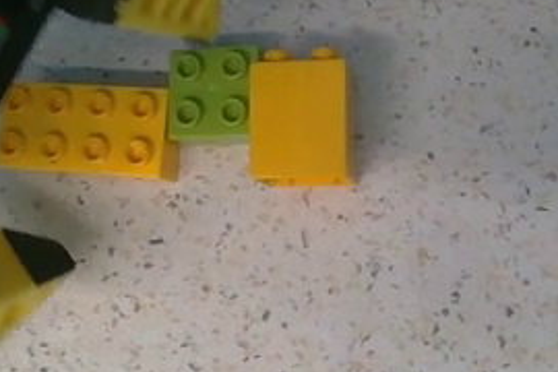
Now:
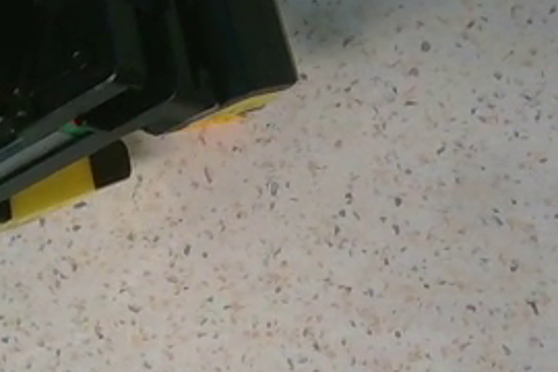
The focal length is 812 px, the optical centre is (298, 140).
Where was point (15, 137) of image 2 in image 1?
moved
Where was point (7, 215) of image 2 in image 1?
moved
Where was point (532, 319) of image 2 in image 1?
out of view
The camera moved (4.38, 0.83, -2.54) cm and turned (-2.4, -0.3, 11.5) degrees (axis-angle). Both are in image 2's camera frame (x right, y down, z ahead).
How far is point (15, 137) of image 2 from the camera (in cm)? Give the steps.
Same point in image 1: it moved, so can't triangulate
Estimated depth ≈ 19.0 cm
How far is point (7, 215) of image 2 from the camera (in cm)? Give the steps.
Same point in image 1: it moved, so can't triangulate
Estimated depth ≈ 24.7 cm
